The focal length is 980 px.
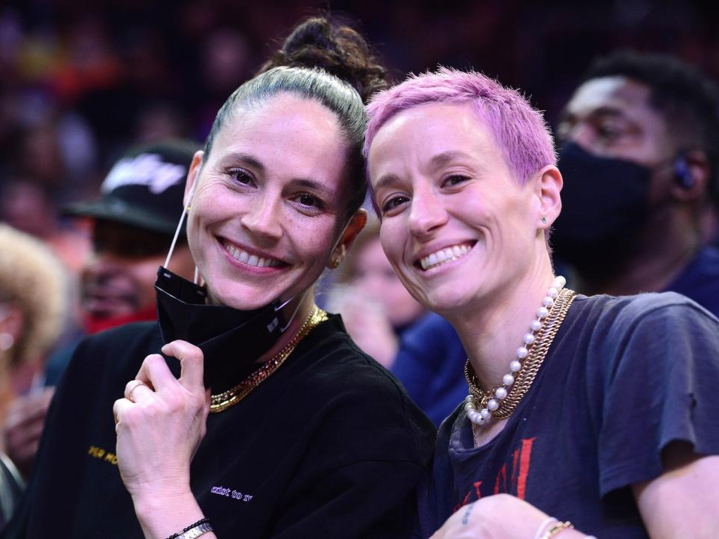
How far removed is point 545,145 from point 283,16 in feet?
21.7

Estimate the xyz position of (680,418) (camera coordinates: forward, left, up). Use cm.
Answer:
(148, -49, -23)

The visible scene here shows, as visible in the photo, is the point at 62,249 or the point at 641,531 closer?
the point at 641,531

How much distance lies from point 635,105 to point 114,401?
2177 millimetres

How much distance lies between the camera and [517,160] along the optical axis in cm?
188

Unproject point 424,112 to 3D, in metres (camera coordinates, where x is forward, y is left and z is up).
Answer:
(1.89, -0.13, 0.30)

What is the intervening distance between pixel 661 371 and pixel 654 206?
6.42ft

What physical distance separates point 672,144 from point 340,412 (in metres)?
2.03

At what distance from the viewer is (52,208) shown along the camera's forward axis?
6695 mm

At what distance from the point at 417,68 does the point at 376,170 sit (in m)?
5.82

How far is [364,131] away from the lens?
2184 mm

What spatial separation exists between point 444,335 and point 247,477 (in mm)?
1529

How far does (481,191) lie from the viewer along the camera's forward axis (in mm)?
1825

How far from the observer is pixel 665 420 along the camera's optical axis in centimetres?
150

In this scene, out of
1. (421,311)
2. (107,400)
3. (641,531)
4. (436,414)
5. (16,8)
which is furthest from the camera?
(16,8)

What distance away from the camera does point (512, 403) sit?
6.04 ft

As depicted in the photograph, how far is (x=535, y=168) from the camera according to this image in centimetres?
190

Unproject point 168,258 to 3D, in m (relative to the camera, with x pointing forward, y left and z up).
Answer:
(2.29, 0.45, 0.03)

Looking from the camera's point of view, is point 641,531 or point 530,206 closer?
point 641,531

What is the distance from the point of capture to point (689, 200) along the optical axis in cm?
345

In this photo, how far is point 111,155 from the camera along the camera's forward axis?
7406 millimetres

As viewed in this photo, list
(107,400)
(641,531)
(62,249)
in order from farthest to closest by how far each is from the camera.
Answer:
1. (62,249)
2. (107,400)
3. (641,531)

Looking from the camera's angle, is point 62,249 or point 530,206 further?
point 62,249
